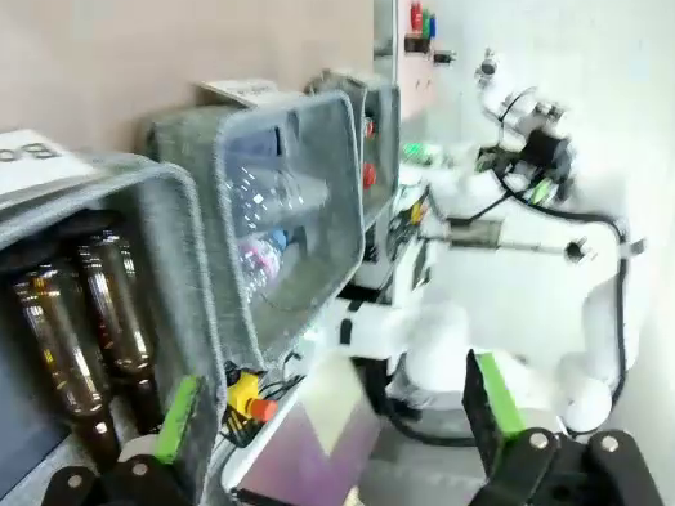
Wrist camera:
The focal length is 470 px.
1. Find the depth of pixel (533,482).
0.08 meters
2. At what distance from the camera does pixel (536,282) appear?
3.51 meters
3. Estimate the distance from the camera to pixel (14,90).
0.23 meters
